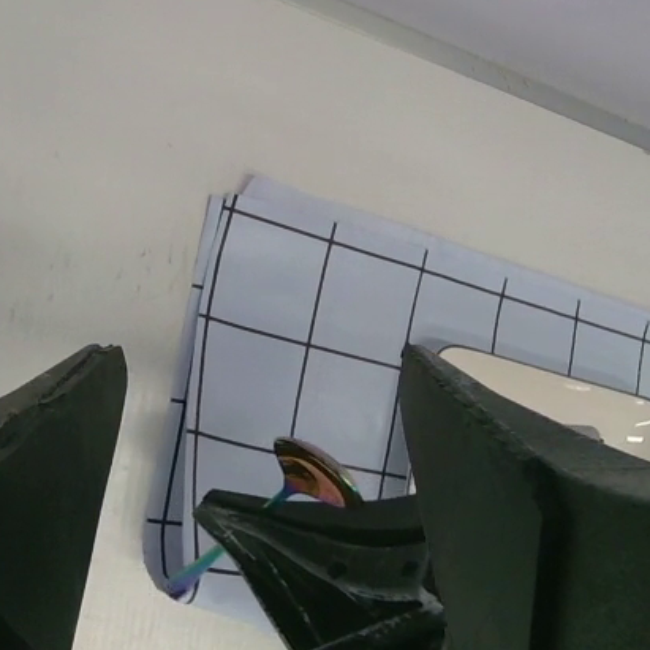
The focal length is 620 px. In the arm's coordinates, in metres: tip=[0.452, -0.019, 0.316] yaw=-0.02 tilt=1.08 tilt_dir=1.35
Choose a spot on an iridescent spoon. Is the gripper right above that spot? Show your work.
Iridescent spoon: at (312, 473)
Going straight down, the gripper lands at: (115, 375)
Offset right in the picture ~ 0.056 m
Offset up in the picture ~ -0.041 m
Picture right, in the arm's axes = (cos(yaw), sin(yaw)) = (cos(-0.02), sin(-0.02)) = (1.000, -0.020)
Picture up, in the arm's axes = (-sin(yaw), cos(yaw)) = (0.020, 1.000)
Move = offset right * picture right + offset up * picture up = 0.056 * (1.000, -0.020) + (-0.041) * (0.020, 1.000) = (0.055, -0.042) m
Target = tip + move = (0.452, -0.019) + (0.055, -0.042) = (0.507, -0.061) m
Length of the move = sqrt(0.055**2 + (-0.042)**2) = 0.069 m
Lined up (within 0.02 m)? 0.069 >= 0.02, so no
